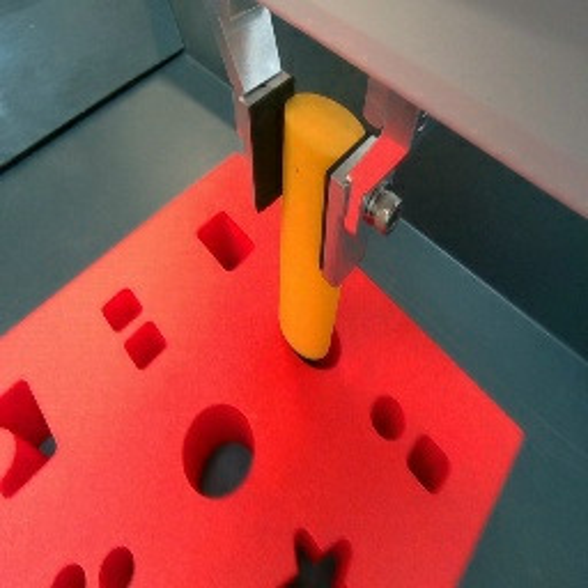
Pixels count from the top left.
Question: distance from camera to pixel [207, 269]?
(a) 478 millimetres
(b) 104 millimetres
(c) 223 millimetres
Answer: (c)

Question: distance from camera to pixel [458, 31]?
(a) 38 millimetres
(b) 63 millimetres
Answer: (b)

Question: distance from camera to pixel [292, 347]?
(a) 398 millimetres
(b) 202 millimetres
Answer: (b)

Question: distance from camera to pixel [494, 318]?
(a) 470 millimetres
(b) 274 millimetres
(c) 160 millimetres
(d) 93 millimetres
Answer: (b)

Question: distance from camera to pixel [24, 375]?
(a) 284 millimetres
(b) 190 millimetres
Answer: (b)

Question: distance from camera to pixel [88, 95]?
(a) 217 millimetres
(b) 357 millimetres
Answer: (b)

